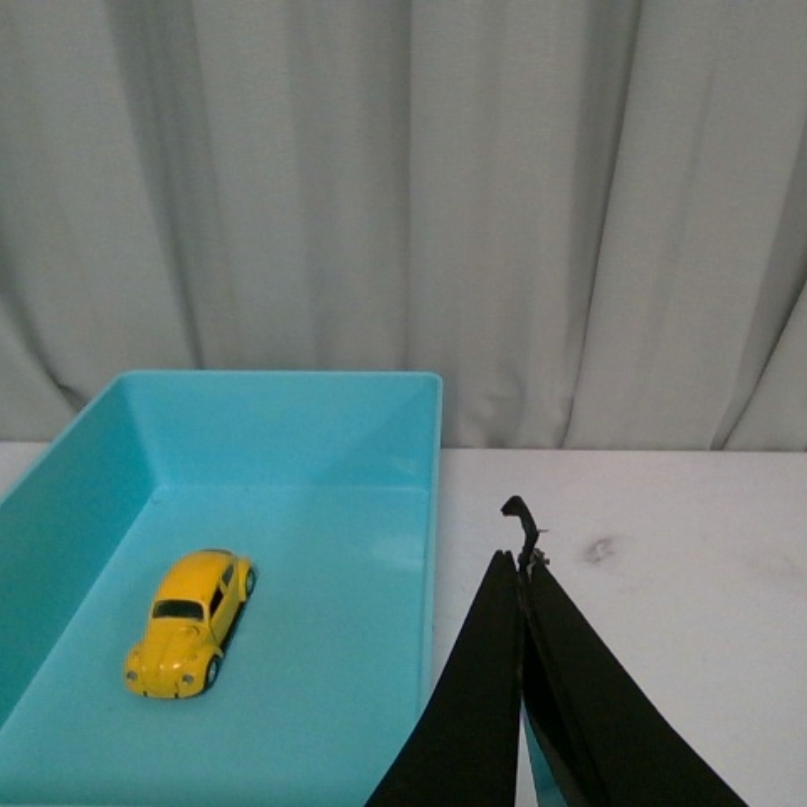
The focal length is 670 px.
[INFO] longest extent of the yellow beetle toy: 88 mm
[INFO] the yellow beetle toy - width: 46 mm
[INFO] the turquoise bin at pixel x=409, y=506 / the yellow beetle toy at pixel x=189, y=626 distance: 195 mm
